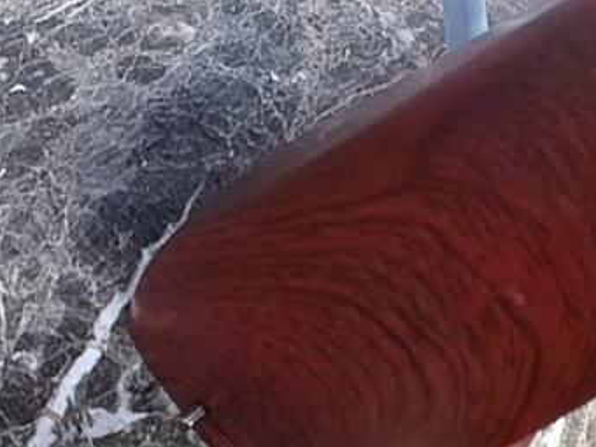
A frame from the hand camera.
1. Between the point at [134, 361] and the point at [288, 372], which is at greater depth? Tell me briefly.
It's the point at [134, 361].
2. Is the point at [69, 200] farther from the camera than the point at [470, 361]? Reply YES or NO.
YES
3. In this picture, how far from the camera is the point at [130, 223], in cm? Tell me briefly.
That's 19.6 cm.
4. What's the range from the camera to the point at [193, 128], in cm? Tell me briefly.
The camera is 22.0 cm from the point at [193, 128].
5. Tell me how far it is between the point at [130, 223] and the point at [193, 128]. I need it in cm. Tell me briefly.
Best guess: 4.6 cm.
